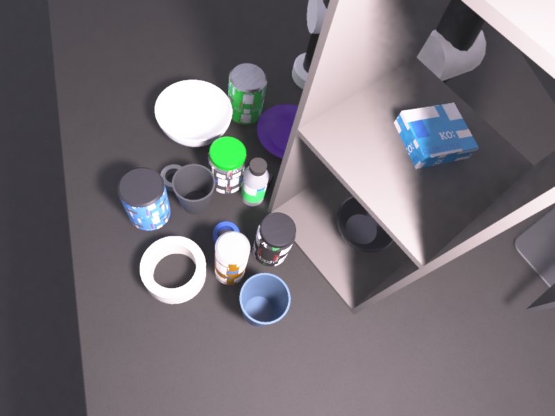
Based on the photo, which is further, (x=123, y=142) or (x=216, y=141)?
(x=123, y=142)

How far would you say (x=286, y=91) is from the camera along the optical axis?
92.0cm

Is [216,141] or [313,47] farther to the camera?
[313,47]

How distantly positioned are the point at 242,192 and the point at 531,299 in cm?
60.4

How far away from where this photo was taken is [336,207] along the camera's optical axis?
0.802 metres

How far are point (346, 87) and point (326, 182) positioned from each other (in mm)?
312

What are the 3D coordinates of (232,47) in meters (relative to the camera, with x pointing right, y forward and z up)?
(-0.107, 0.952, 0.379)

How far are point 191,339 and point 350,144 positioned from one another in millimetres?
410

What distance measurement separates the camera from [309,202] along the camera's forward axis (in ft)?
2.622

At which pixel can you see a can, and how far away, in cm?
[144, 198], 64.5 cm

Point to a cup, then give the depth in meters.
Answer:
(264, 299), 0.711 meters

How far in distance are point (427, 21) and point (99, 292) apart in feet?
2.137

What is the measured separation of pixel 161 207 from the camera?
2.233 ft

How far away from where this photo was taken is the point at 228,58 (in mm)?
936

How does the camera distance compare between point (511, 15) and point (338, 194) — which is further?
point (338, 194)

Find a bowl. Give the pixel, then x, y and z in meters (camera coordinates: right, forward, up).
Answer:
(361, 228), at (0.163, 0.787, -0.040)

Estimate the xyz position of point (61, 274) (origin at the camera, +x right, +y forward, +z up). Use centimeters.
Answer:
(-82.8, 154.5, -25.4)

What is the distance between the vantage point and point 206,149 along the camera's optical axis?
0.826m

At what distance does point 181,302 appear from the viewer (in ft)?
2.267

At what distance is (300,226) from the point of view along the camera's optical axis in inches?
30.48
